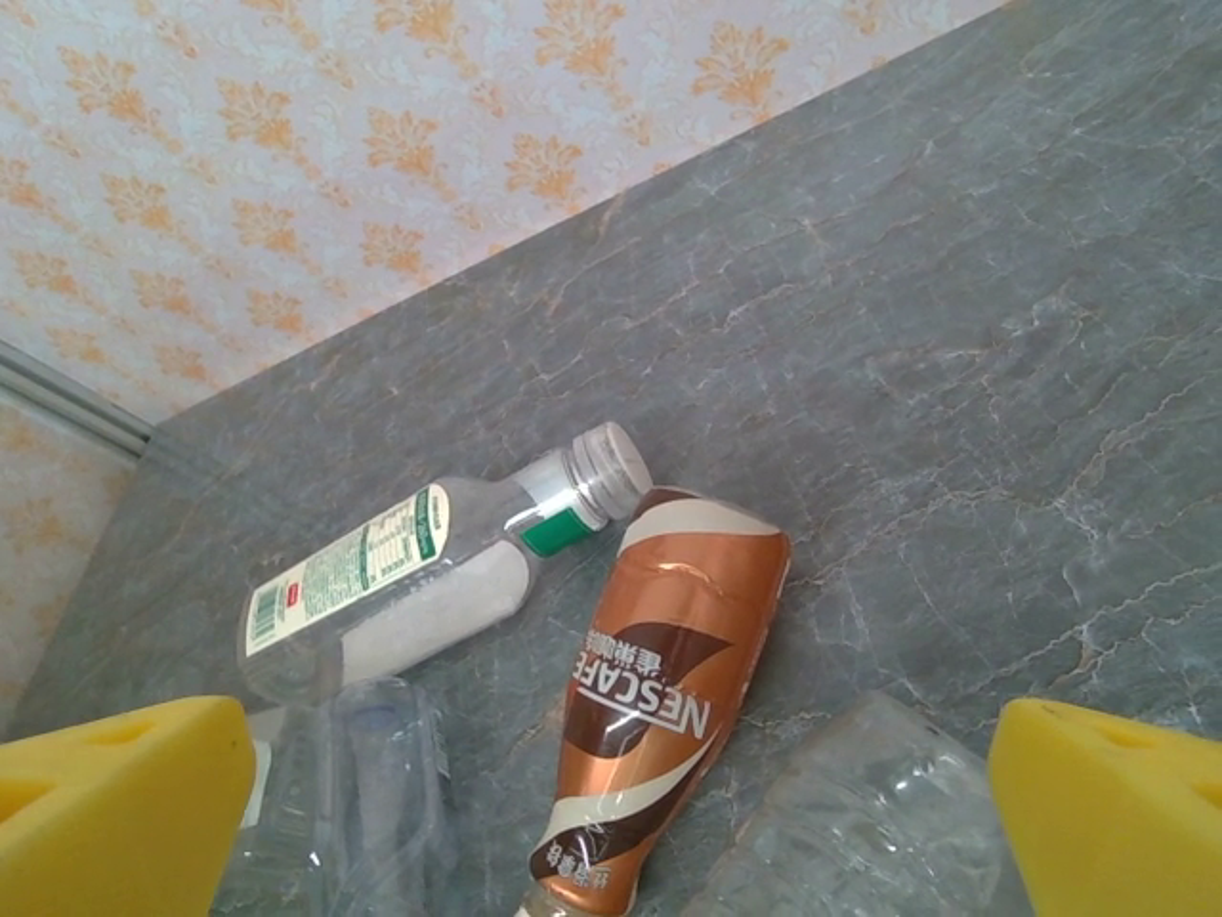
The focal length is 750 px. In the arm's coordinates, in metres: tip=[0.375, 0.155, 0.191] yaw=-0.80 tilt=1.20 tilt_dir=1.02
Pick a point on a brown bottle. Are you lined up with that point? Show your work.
Brown bottle: at (659, 707)
Spot straight below the gripper: (896, 868)
Gap right in the image ≈ -0.064 m
Gap up in the image ≈ 0.051 m
Image right, in the arm's axes = (cos(yaw), sin(yaw)) = (cos(-0.80), sin(-0.80)) = (0.697, -0.717)
Image up, in the arm's axes = (-sin(yaw), cos(yaw)) = (0.717, 0.697)
Move = gap right × image right + gap up × image up = -0.064 × (0.697, -0.717) + 0.051 × (0.717, 0.697) = (-0.008, 0.081) m
Target = tip + move = (0.375, 0.155) + (-0.008, 0.081) = (0.367, 0.236) m
Distance to move = √((-0.008)² + 0.081²) = 0.081 m
Lined up (within 0.02 m)? 0.081 ≥ 0.02, so no
